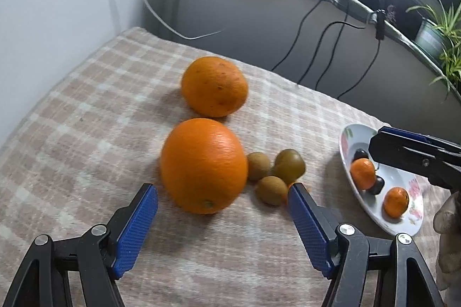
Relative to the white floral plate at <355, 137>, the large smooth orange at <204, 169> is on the left in the image.
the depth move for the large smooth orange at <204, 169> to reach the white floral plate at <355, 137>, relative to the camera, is farther
